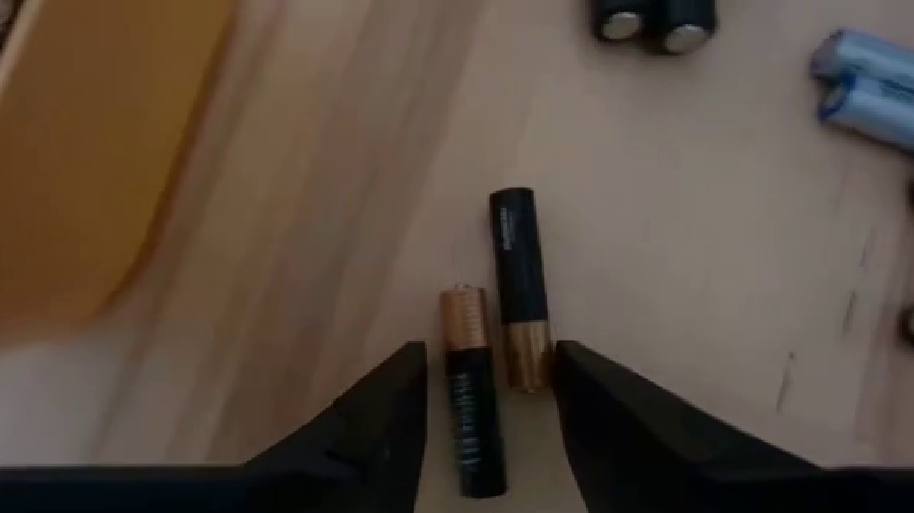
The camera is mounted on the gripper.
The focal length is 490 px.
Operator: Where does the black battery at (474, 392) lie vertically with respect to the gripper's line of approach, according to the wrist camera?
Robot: 0.2 cm down
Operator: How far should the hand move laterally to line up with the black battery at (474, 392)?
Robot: 0.3 cm to the left
